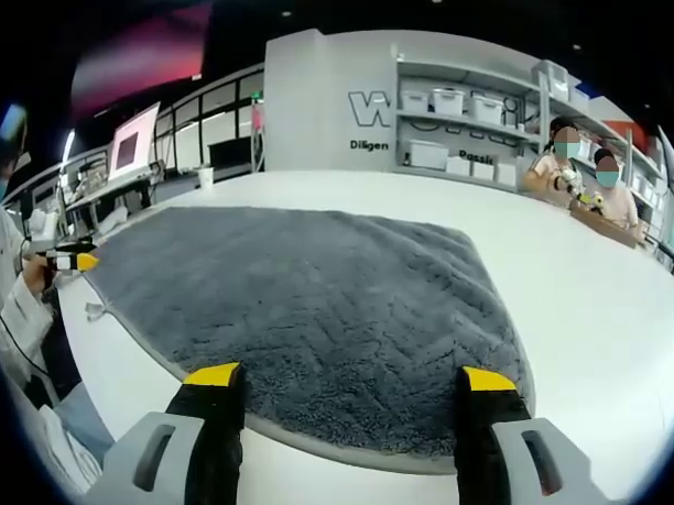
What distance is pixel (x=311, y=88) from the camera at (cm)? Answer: 241.9 cm.
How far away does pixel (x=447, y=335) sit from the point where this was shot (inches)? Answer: 5.3 in.
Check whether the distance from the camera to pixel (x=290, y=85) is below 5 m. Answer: Yes.
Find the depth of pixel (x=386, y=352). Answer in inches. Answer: 5.0 in.
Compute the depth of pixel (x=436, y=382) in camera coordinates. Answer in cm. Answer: 10.3 cm.
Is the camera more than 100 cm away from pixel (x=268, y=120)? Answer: Yes.
